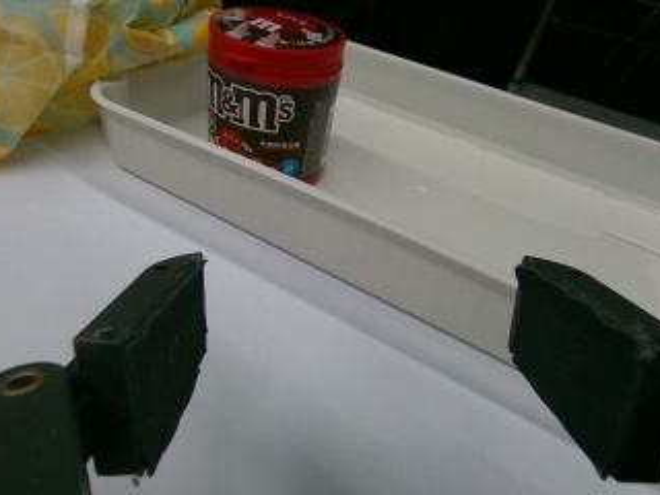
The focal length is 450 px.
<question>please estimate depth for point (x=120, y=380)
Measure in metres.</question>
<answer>About 0.062 m from the camera.</answer>
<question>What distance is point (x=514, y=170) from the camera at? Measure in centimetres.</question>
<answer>Point (x=514, y=170) sits about 30.5 cm away.</answer>
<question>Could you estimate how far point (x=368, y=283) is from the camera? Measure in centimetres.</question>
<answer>Depth: 18.8 cm.</answer>
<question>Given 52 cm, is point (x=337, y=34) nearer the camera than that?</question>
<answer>yes</answer>
